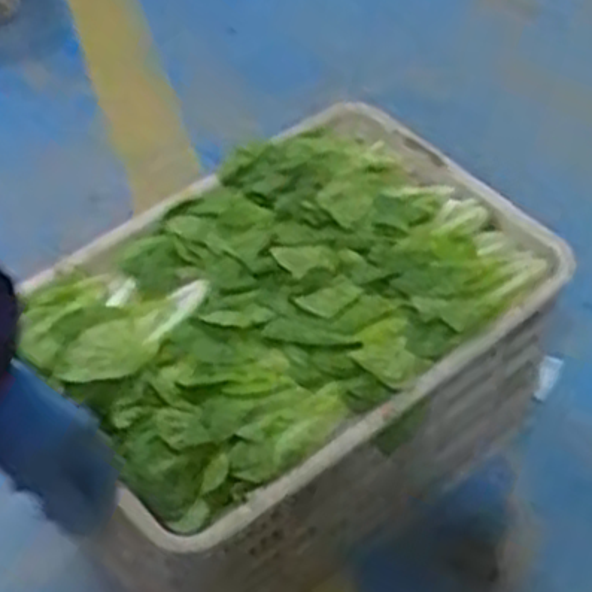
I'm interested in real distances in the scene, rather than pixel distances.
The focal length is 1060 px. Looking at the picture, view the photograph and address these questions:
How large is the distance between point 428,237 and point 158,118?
2.218ft

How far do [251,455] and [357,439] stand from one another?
4.37 inches

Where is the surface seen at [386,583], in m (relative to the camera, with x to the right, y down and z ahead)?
(0.117, 0.369, 1.345)

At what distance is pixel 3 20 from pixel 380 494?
1.06m

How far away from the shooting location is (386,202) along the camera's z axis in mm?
1246

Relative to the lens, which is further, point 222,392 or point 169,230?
point 169,230

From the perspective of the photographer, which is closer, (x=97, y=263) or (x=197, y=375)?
(x=197, y=375)

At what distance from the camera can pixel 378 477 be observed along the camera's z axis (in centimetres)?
119.7

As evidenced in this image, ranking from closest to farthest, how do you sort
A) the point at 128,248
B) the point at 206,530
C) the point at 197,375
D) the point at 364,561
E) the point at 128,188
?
1. the point at 206,530
2. the point at 197,375
3. the point at 128,248
4. the point at 364,561
5. the point at 128,188

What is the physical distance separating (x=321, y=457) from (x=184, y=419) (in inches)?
5.70

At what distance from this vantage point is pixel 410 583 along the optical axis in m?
1.33

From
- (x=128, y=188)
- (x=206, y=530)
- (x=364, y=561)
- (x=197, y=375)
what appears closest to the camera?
(x=206, y=530)

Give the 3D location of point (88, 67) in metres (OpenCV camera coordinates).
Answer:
(-0.346, -0.380, 1.795)

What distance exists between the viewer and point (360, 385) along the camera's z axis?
1106mm

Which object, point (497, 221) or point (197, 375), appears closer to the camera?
point (197, 375)

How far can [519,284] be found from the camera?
118.3 cm

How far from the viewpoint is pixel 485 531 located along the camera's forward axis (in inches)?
52.18

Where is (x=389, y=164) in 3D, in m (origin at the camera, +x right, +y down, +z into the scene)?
(0.116, -0.161, 1.320)

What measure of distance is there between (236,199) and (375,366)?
0.29 metres

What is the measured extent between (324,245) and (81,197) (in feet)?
2.13

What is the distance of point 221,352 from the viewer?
3.661 ft

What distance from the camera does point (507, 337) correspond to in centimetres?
119.4

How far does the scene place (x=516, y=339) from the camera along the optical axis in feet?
4.02
